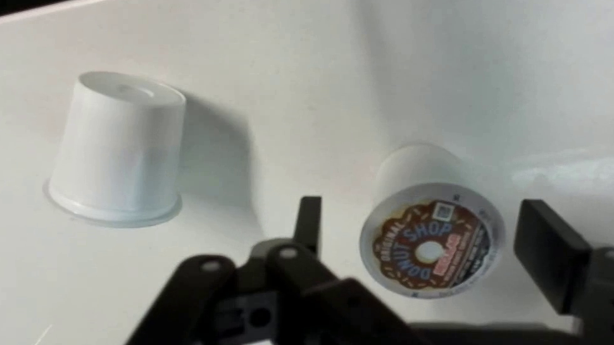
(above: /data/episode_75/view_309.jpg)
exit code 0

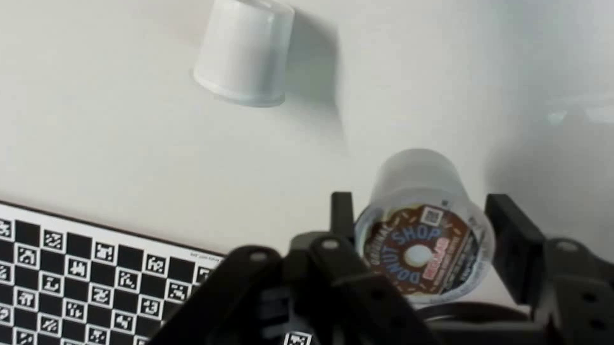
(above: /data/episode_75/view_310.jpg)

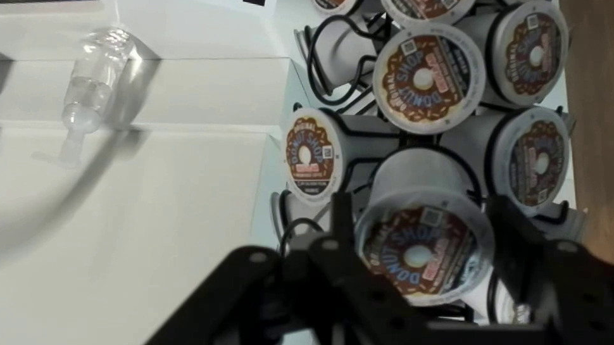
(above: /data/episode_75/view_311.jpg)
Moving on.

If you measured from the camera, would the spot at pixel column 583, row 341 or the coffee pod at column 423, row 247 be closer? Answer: The spot at pixel column 583, row 341
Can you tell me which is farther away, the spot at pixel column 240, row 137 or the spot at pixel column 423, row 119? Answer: The spot at pixel column 240, row 137
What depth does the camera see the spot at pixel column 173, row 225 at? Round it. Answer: Around 60 cm
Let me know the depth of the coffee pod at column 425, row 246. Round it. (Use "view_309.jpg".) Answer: Around 15 cm
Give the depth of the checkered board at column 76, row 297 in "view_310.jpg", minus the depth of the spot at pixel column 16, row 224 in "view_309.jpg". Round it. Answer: 15 cm
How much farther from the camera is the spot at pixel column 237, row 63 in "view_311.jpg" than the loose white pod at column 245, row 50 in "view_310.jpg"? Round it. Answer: 42 cm
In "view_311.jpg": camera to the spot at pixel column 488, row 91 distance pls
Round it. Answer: Around 22 cm
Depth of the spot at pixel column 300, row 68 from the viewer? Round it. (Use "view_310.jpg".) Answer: Around 25 cm
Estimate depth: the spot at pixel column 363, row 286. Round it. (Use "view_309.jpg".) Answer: Around 10 cm
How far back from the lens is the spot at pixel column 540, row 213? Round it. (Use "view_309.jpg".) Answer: Around 14 cm
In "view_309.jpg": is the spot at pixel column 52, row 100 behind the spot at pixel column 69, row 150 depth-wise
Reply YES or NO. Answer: YES
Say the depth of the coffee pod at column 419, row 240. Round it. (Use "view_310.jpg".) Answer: Around 14 cm
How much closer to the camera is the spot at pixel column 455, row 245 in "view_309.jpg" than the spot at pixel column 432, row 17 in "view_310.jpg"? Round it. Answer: 8 cm
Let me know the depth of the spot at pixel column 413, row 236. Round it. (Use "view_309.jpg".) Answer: Around 14 cm
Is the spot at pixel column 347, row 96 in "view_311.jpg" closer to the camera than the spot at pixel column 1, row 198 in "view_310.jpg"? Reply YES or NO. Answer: YES
